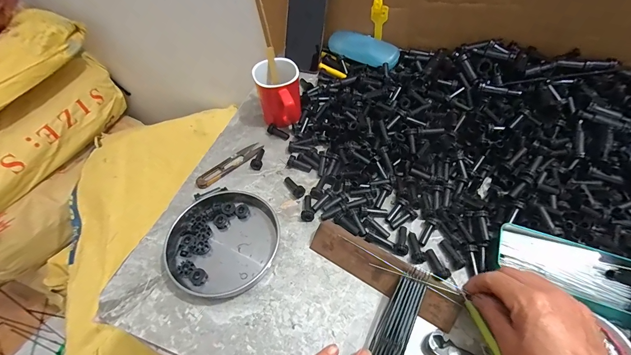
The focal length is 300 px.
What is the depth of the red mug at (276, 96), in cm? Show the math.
Edges: (267, 60), (285, 127)
Actual span ≈ 11.6 cm
Span in pixels = √((285 − 267)² + (127 − 60)²) = 69 px
Distance = focal length × actual span ÷ span in pixels = 300 × 11.6 ÷ 69 = 50.4 cm
